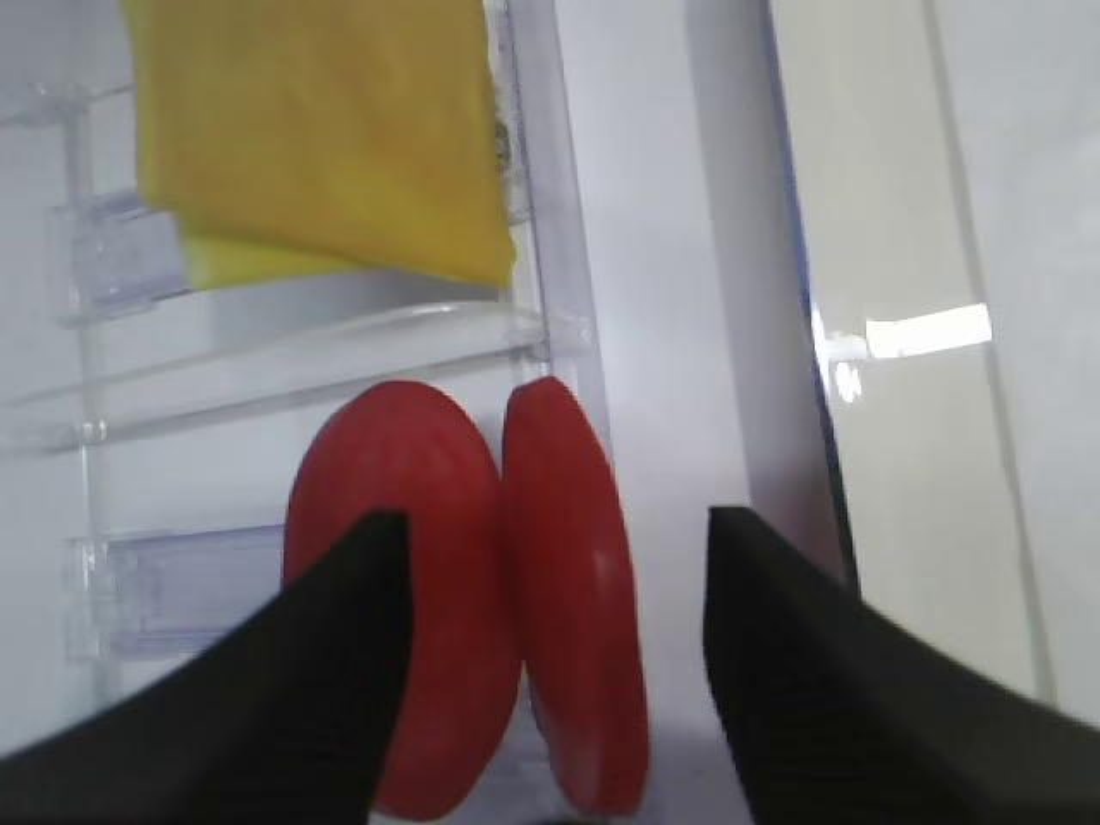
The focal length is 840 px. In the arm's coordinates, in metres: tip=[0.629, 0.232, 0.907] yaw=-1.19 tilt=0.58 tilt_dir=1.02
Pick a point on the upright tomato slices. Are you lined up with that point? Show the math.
Upright tomato slices: pixel (468, 593)
Spot straight below the gripper: (590, 554)
Offset right in the image ≈ -0.041 m
Offset up in the image ≈ -0.015 m
Image right, in the arm's axes = (cos(yaw), sin(yaw)) = (cos(-1.19), sin(-1.19)) = (0.372, -0.928)
Image up, in the arm's axes = (-sin(yaw), cos(yaw)) = (0.928, 0.372)
Move = offset right * image right + offset up * image up = -0.041 * (0.372, -0.928) + (-0.015) * (0.928, 0.372) = (-0.029, 0.032) m
New position = tip + move = (0.629, 0.232) + (-0.029, 0.032) = (0.600, 0.264) m
Length of the move = sqrt((-0.029)^2 + 0.032^2) = 0.043 m
Lined up (within 0.02 m)? 0.043 >= 0.02, so no
